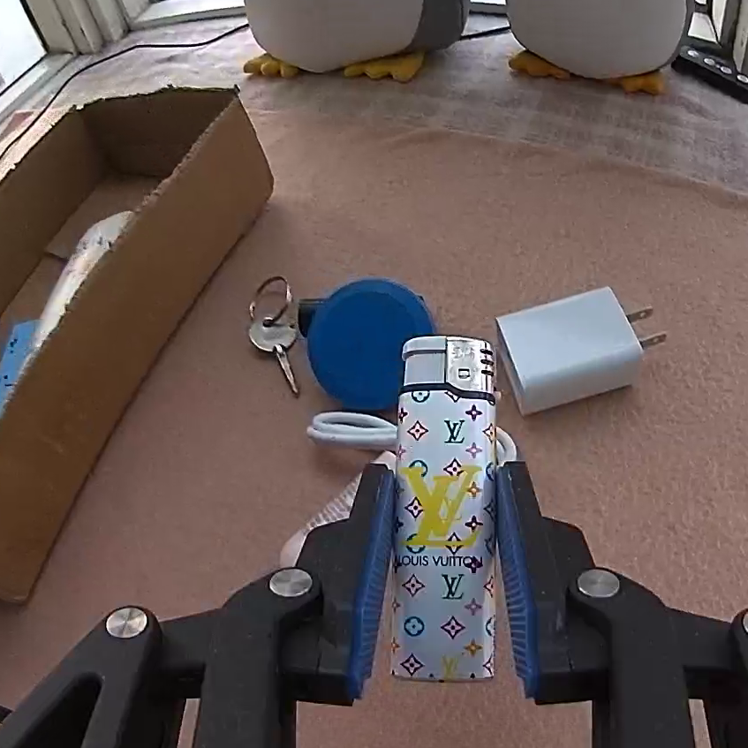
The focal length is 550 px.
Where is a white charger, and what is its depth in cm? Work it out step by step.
Pixel: (570, 349)
Endpoints: (568, 297), (596, 394)
Apparent span = sqrt((596 - 568)^2 + (394 - 297)^2) = 101 px
Actual span: about 3.7 cm
Distance from the camera = focal length * actual span / apparent span = 550 * 3.7 / 101 = 20.1 cm
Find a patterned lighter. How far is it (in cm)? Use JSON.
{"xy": [442, 608], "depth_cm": 10.4}
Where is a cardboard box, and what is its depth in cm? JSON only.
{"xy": [11, 508], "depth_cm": 15.4}
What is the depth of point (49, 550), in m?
0.182
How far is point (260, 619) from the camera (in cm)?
6.9
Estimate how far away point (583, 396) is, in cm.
19.5
